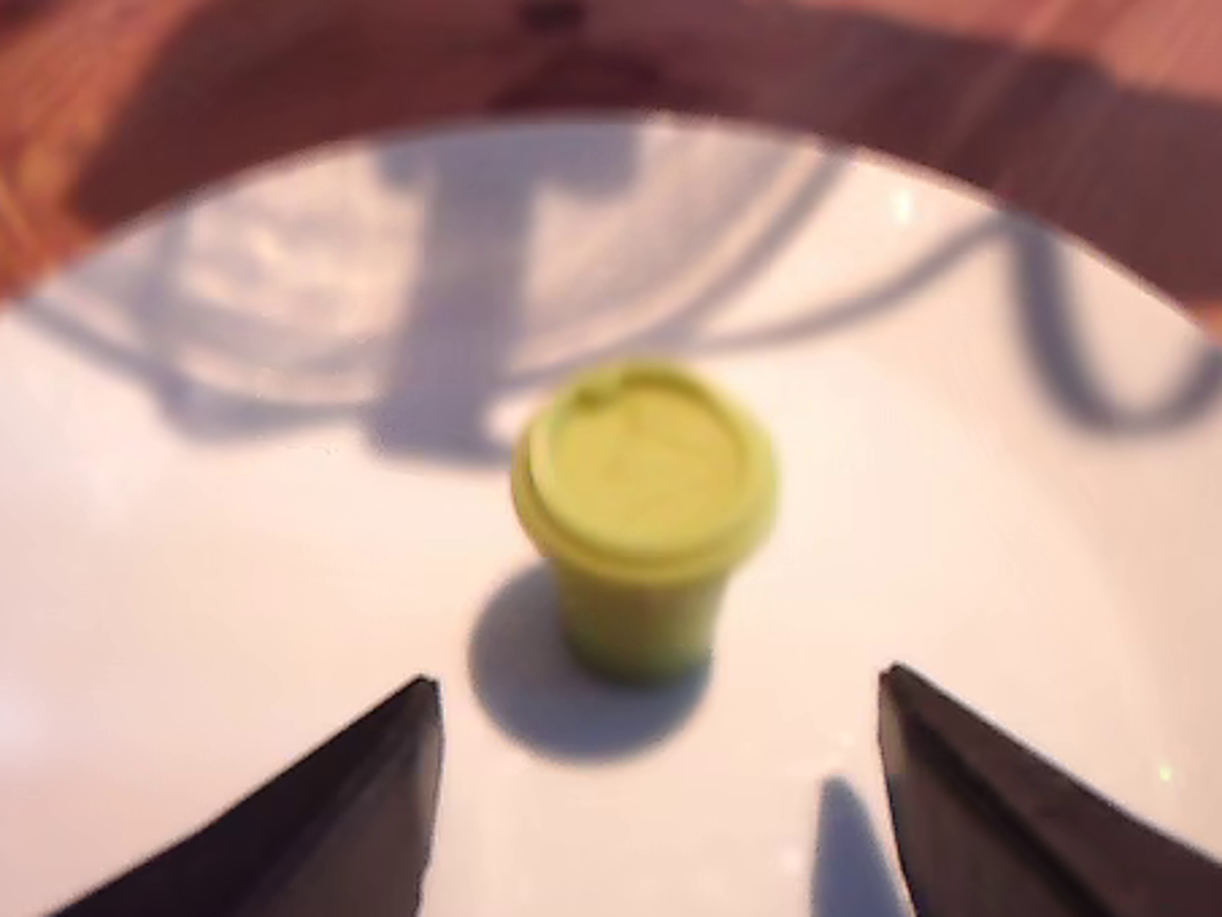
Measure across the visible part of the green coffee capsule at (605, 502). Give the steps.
Actual size: about 2.8 cm
Edges: (515, 458), (739, 567)
Size in the image = sqrt((739 - 515)^2 + (567 - 458)^2) = 249 px
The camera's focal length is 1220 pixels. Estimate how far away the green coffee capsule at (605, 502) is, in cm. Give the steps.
Distance = focal length * actual size / size in the image = 1220 * 2.8 / 249 = 13.7 cm
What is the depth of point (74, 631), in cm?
15.6
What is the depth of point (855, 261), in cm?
20.0
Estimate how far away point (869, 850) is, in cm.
14.2
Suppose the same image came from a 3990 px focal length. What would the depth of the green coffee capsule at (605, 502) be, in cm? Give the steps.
Distance = focal length * actual size / size in the image = 3990 * 2.8 / 249 = 44.9 cm
